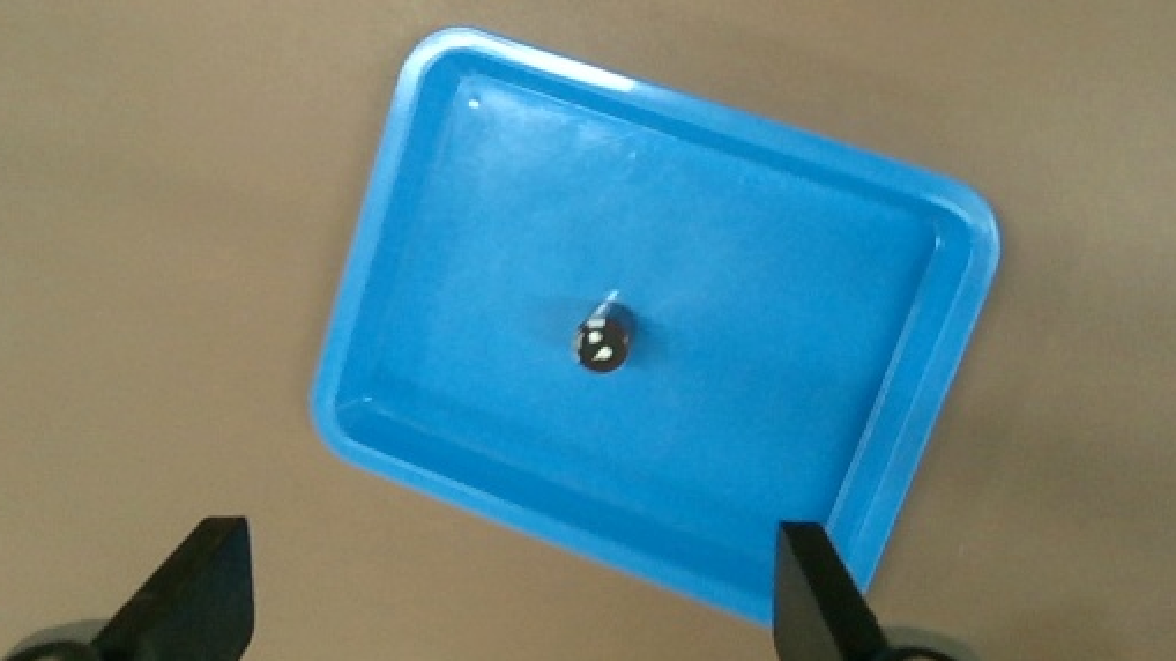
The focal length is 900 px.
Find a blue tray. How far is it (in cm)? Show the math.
Pixel: (800, 273)
Edges: (357, 234), (931, 425)
Span in the image = sqrt((931 - 357)**2 + (425 - 234)**2) = 605 px
Physical span ~ 33.2 cm
Distance = focal length * physical span / span in the image = 900 * 33.2 / 605 = 49.4 cm
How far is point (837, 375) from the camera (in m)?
0.507
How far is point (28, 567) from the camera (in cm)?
61.4
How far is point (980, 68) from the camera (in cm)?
47.7
